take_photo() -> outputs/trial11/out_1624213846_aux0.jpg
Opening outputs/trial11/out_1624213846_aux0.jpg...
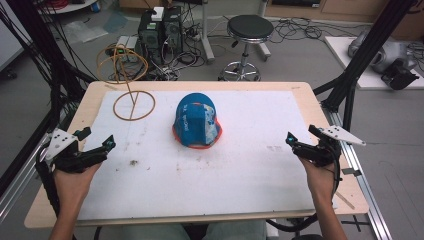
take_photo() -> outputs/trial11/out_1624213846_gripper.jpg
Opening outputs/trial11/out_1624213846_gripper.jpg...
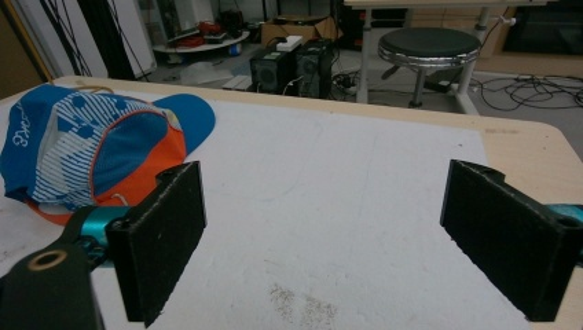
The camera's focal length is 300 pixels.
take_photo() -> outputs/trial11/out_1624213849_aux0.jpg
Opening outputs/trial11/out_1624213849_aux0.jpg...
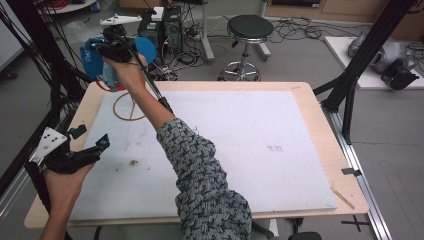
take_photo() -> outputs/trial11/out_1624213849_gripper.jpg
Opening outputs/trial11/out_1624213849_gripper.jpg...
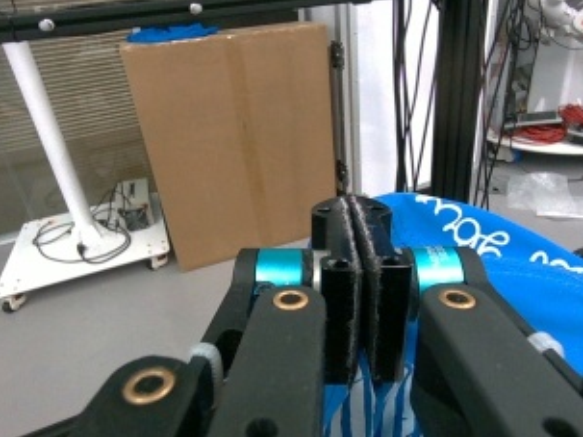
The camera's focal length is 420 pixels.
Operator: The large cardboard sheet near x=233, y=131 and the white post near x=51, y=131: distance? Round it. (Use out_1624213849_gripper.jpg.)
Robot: 71 cm
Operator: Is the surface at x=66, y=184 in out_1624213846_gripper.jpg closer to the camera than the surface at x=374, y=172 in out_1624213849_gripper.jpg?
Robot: yes
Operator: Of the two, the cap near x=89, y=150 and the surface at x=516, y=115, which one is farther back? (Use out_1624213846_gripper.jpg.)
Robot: the surface at x=516, y=115
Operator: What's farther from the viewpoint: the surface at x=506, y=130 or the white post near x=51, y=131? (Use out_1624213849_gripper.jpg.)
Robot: the surface at x=506, y=130
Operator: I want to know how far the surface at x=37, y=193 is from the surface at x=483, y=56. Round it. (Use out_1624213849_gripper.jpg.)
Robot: 206 cm
